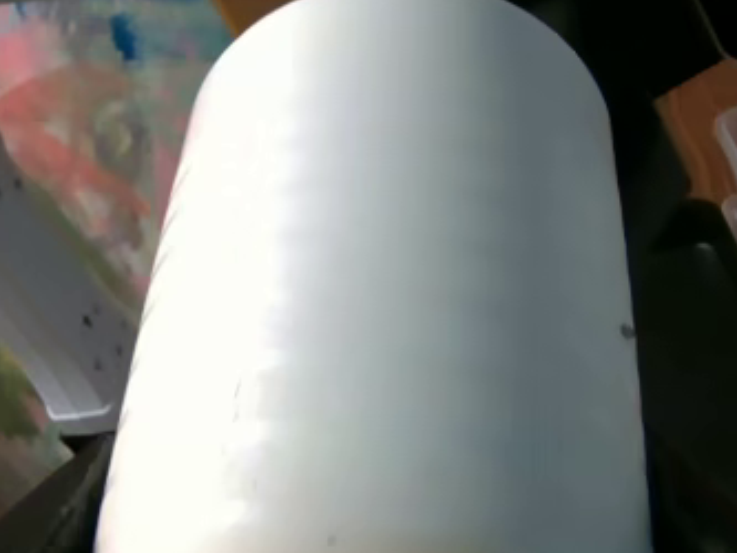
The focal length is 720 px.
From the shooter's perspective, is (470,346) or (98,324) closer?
(470,346)

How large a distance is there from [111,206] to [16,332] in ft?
2.684

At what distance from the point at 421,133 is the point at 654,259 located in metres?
0.568

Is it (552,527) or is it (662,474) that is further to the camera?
(662,474)

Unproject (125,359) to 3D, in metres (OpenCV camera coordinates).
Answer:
(-0.154, 0.052, 0.456)

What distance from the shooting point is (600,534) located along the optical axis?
0.231ft

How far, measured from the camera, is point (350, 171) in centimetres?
7.7

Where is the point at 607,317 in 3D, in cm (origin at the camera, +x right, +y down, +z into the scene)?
(2.8, 0.5, 8.3)

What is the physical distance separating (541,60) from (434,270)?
3.7 cm

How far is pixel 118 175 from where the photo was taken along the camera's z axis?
1144 mm

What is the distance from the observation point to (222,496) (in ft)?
0.216

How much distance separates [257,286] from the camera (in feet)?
0.245

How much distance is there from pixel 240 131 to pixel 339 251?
2.3 cm

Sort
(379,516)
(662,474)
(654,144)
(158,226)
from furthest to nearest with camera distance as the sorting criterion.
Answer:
(158,226) > (654,144) > (662,474) > (379,516)

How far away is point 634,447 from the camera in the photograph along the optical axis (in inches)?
3.23

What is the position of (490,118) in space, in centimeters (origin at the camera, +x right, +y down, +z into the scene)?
(1.4, -1.9, 8.3)

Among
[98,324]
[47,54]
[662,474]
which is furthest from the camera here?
[47,54]

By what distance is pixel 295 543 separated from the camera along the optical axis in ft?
0.204

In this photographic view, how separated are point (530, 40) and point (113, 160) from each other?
3.718ft

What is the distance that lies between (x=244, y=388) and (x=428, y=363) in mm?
18

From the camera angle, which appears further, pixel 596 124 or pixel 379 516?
pixel 596 124

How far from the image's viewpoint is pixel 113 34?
1.022 metres

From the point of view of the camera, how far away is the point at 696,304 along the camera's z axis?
54.6 centimetres
